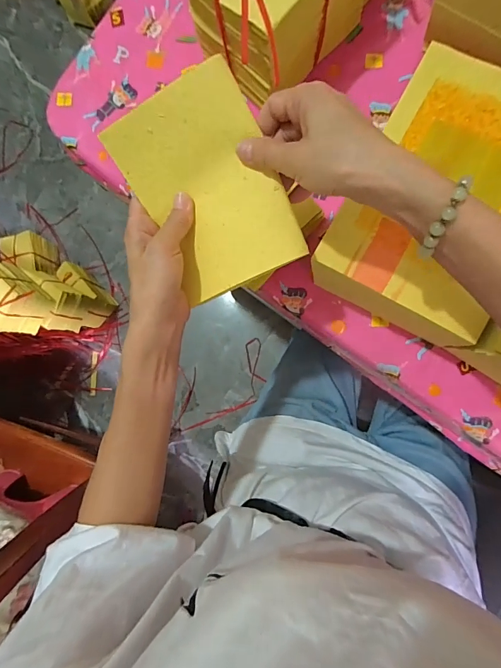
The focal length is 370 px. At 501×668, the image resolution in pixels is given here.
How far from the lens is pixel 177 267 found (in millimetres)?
301

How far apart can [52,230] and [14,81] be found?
0.570m

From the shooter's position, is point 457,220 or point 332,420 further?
point 332,420

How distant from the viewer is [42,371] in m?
1.229

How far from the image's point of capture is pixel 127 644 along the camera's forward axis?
233 millimetres

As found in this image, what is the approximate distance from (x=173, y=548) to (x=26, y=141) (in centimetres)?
147.4

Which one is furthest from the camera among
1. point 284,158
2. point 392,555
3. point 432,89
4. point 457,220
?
point 392,555

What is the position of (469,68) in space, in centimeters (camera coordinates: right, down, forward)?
(20.0, -24.3, 34.0)

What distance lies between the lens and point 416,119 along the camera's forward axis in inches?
13.54

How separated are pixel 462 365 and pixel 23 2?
181.4 cm

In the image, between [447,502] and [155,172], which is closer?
[155,172]

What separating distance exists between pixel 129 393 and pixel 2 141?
4.759 feet

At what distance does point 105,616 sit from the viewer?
0.249 m

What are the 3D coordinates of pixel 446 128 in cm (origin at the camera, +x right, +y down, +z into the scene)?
(18.0, -18.9, 34.1)

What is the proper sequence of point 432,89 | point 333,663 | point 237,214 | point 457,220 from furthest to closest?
point 432,89
point 237,214
point 457,220
point 333,663

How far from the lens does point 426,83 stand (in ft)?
1.124

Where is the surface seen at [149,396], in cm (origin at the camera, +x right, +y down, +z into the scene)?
(-8.7, 5.4, 32.0)

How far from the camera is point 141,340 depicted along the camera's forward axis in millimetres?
301

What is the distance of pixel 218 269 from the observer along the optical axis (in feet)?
1.057

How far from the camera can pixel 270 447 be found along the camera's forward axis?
565 mm

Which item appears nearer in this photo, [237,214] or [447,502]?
[237,214]

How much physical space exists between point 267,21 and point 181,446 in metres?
1.098

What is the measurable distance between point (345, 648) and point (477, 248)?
9.29 inches
